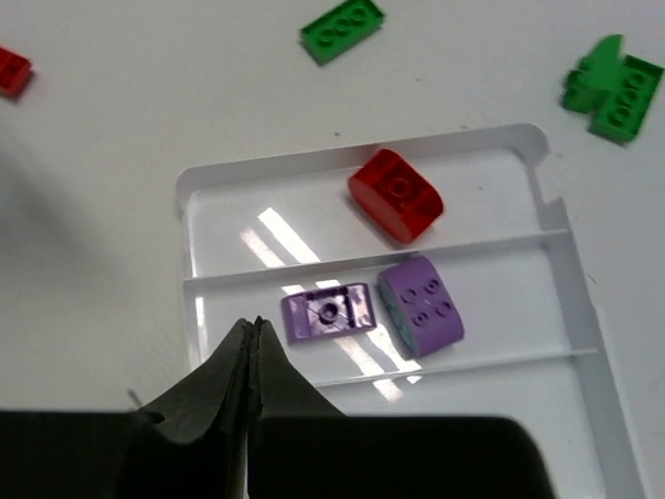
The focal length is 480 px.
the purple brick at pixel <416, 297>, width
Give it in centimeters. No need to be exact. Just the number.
4

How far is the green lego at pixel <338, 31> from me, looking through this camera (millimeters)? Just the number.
384

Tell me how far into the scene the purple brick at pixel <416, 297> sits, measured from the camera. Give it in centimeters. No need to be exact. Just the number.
30

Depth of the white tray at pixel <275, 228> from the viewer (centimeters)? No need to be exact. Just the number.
36

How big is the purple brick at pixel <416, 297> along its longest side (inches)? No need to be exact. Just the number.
2

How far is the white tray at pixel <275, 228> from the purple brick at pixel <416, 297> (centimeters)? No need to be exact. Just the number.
12

